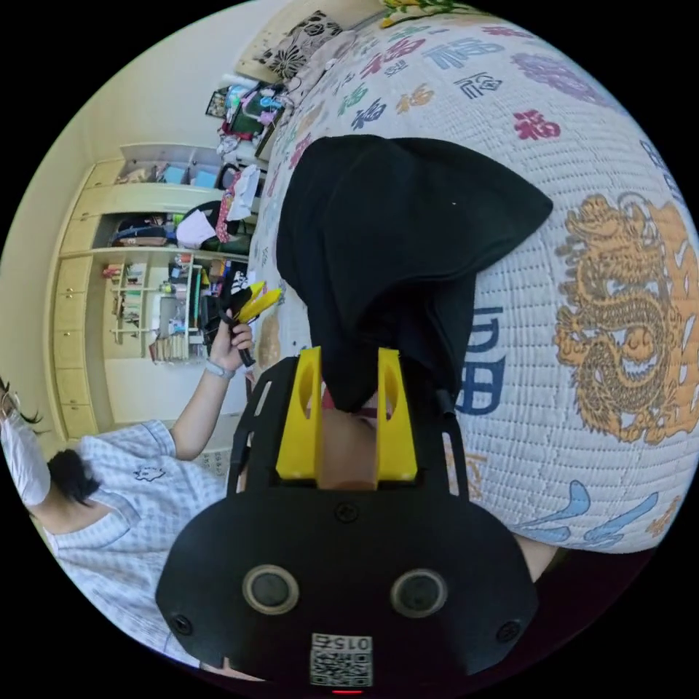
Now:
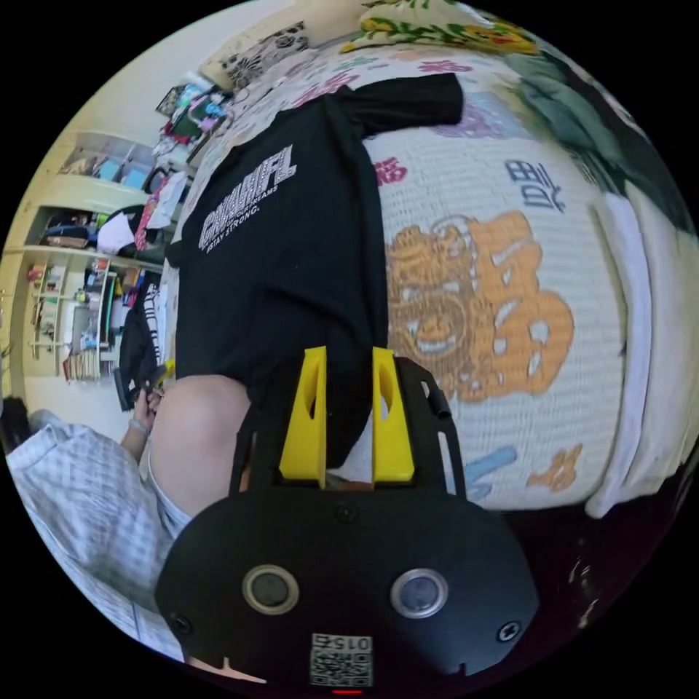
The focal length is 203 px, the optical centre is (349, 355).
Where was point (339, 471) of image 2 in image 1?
hidden
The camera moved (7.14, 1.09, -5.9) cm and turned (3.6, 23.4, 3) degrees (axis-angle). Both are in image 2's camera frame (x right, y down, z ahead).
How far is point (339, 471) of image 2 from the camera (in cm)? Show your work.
In image 1: hidden, so can't triangulate
Depth by eye ≈ 21.3 cm
